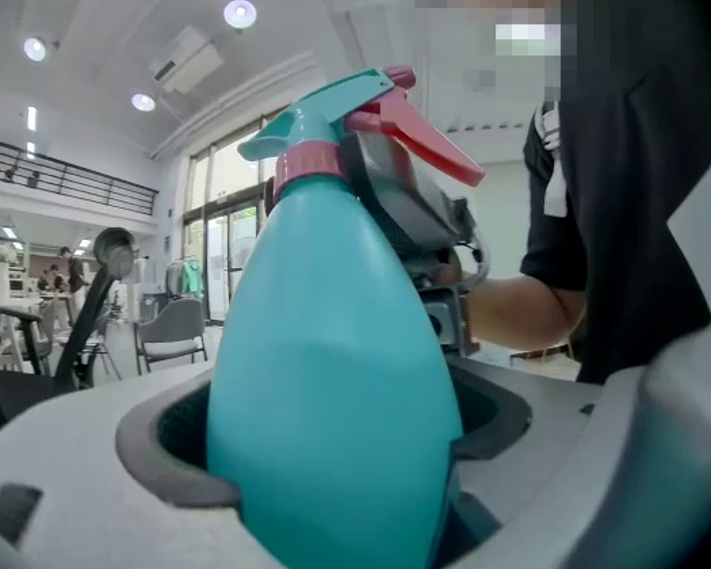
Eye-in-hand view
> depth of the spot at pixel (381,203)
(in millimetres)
85 mm
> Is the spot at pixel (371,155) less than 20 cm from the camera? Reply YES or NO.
YES
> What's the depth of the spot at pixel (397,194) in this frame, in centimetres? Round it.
8 cm
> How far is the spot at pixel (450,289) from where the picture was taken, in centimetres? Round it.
12 cm
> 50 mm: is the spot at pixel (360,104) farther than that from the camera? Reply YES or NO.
YES
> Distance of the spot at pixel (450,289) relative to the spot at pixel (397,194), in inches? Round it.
3 in
